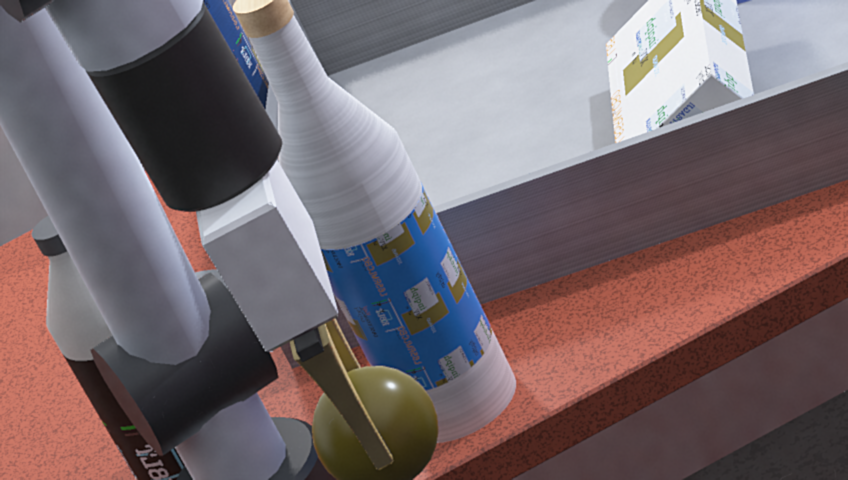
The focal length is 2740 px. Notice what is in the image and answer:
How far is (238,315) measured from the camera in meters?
1.60

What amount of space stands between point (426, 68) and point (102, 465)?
17.54 inches

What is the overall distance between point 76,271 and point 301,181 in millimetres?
172

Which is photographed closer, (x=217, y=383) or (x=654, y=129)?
(x=217, y=383)

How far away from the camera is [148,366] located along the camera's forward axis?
1.59m

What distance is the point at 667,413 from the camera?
2.54 meters

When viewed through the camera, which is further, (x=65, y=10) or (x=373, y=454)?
(x=373, y=454)

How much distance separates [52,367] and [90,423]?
0.322 ft

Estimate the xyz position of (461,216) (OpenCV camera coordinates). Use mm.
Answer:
(24, -15, 1742)

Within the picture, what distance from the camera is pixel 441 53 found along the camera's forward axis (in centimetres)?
208.7

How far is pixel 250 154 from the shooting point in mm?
1145

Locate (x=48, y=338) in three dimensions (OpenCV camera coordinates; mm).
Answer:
(-270, 71, 1973)

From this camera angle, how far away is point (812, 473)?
98.42 inches

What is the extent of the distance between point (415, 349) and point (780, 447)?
990 mm

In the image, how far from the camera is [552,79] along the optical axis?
78.04 inches

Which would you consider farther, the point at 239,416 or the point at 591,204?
the point at 591,204

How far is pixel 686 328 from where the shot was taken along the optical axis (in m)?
1.66
